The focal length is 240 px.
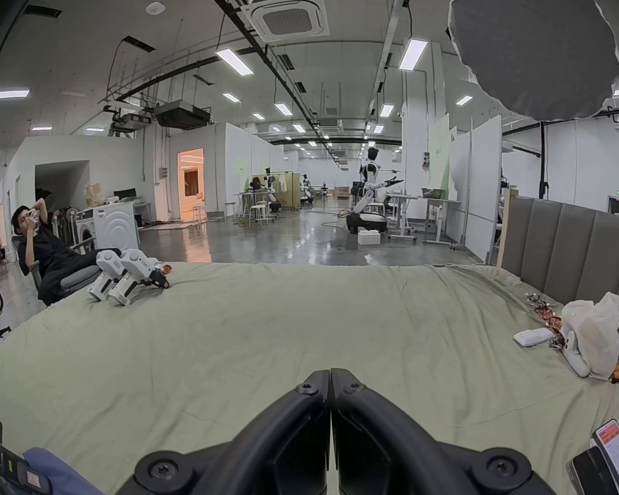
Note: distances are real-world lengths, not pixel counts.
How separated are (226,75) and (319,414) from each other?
7791 millimetres

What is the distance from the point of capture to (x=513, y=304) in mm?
537

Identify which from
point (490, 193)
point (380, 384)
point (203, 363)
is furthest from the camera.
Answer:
point (490, 193)

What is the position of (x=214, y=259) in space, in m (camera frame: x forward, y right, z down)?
(3.154, -1.325, 0.144)

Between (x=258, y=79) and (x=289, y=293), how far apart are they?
288.24 inches

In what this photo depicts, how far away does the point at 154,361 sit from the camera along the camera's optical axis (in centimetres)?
40.6

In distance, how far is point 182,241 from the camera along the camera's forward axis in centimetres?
429.2

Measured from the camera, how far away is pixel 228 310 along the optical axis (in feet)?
2.094

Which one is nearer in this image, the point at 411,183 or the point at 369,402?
the point at 369,402

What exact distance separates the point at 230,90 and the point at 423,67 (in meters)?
5.575

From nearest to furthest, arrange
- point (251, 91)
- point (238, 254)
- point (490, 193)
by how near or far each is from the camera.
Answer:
point (490, 193)
point (238, 254)
point (251, 91)

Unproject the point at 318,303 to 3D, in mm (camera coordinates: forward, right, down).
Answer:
(672, 24, 160)

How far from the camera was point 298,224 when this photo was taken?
17.339 feet

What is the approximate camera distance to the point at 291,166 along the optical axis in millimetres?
7126

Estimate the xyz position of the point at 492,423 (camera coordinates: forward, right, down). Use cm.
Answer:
(21.8, 27.4, 26.7)

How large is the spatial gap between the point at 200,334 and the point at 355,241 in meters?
3.287

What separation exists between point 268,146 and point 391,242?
550.6cm

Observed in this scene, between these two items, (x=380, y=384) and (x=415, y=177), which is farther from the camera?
(x=415, y=177)

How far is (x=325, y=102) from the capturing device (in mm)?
6929

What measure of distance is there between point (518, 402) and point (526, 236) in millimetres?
752

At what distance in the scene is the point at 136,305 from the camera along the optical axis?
649mm

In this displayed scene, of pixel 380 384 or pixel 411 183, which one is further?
pixel 411 183

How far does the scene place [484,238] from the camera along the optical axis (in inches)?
89.03
